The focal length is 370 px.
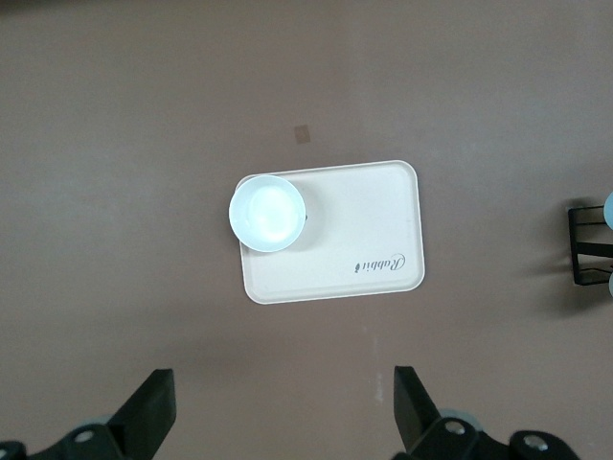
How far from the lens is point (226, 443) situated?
65.1 centimetres

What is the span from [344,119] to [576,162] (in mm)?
395

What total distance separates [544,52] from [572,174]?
20.8cm

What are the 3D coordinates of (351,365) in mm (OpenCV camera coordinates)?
(73, 227, 640)

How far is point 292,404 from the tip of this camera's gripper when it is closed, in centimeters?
53.6

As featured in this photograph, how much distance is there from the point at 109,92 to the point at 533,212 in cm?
74.7

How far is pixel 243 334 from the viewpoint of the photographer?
642mm

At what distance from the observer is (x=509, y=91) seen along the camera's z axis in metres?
0.61

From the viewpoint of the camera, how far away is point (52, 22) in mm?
626

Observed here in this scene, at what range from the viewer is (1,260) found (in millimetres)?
646

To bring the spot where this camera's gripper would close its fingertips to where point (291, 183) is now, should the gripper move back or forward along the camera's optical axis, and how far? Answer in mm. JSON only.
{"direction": "forward", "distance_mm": 463}

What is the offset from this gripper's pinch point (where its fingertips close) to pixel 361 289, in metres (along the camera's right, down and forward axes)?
(0.099, 0.032, 0.468)

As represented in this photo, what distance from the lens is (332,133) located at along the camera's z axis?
62.3cm

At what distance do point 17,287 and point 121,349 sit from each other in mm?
213

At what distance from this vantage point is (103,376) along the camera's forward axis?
651mm

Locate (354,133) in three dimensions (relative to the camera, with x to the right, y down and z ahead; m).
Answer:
(0.076, -0.168, 0.622)

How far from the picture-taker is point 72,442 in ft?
0.33

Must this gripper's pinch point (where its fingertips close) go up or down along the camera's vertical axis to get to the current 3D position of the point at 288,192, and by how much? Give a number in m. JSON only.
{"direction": "up", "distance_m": 0.129}

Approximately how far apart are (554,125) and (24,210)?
0.92 meters

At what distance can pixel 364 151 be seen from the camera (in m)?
0.62

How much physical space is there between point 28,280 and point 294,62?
59.7 cm

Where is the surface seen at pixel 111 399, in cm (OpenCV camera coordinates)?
(-35.1, 29.2, 65.2)
